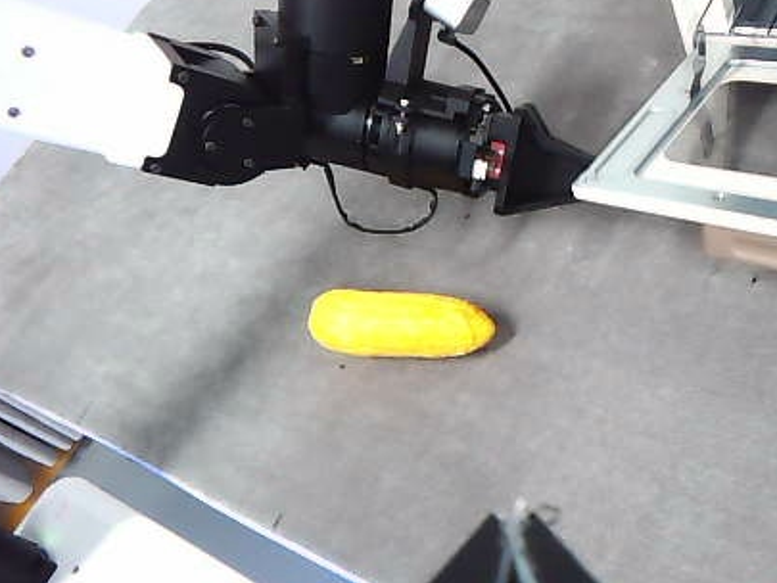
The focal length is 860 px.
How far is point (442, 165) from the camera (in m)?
0.502
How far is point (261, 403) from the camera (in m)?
0.599
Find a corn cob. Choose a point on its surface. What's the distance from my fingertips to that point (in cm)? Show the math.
Where the fingertips would meet: pixel (523, 575), depth ~ 12.3 cm
Corn cob: pixel (401, 321), depth ~ 53.6 cm
Ahead = object depth - fingertip depth = 53.6 - 12.3 = 41.3 cm
Right of the fingertips ~ -7.2 cm
Down from the fingertips ~ -5.8 cm
Distance = sqrt(ahead**2 + right**2 + down**2) = sqrt(41.3**2 + (-7.2)**2 + (-5.8)**2) = 42.3 cm
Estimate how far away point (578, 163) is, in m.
0.519
